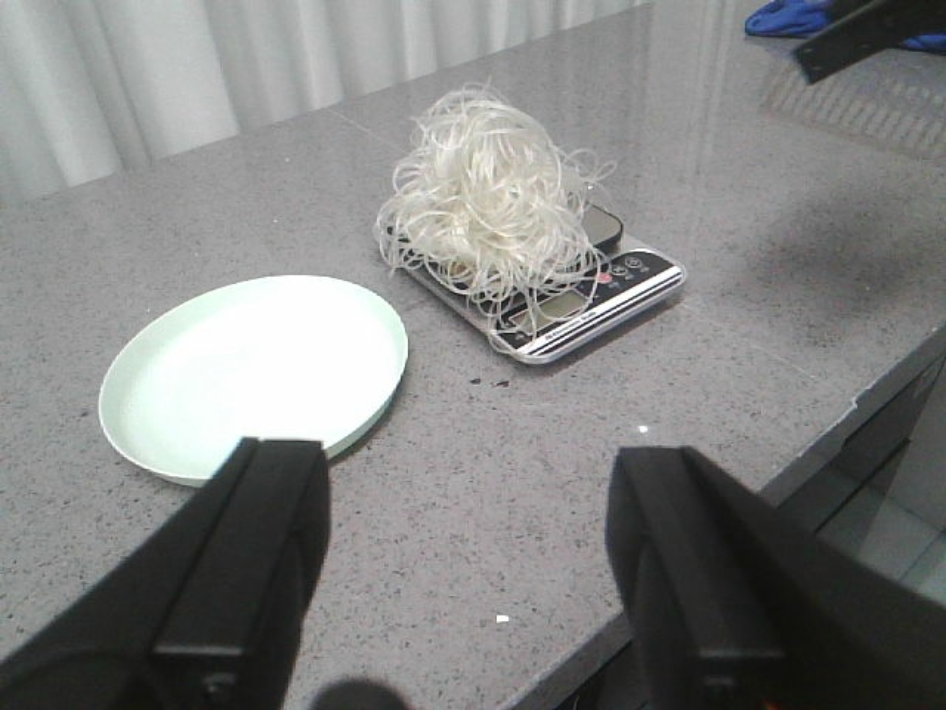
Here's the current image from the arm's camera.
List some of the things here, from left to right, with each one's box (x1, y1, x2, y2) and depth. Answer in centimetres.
- pale green plate: [99, 275, 408, 485], 47.1 cm
- white noodle bundle: [375, 84, 612, 322], 45.1 cm
- silver digital kitchen scale: [408, 206, 686, 365], 49.2 cm

